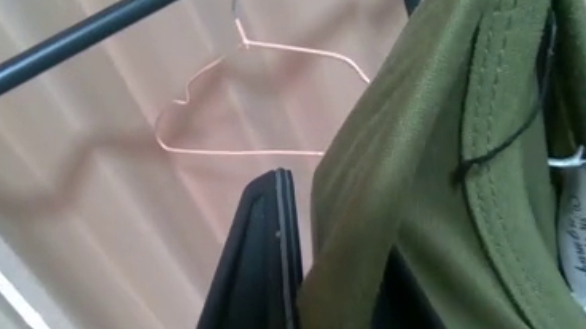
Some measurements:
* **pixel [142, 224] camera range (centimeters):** 69.6
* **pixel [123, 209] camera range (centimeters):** 68.5
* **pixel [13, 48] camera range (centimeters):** 58.4
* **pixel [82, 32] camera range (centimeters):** 43.4
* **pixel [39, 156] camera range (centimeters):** 63.5
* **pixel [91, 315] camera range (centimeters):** 70.3
